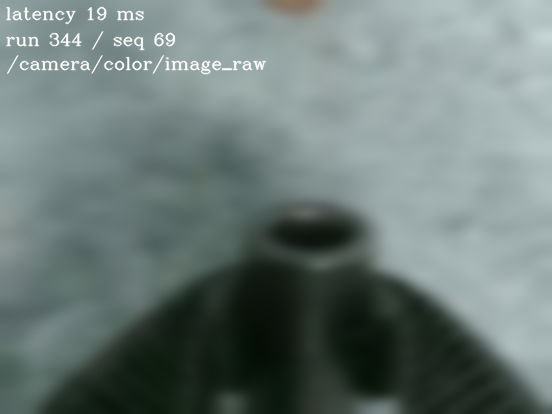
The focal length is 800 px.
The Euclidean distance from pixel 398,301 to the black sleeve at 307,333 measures 1.5 cm.
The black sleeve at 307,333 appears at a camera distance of 10.5 cm.
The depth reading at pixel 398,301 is 11.2 cm.
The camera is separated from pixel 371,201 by 17.0 cm.
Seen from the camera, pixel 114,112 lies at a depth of 17.7 cm.
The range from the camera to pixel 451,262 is 16.6 cm.
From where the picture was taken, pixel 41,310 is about 15.8 cm away.
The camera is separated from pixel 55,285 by 16.1 cm.
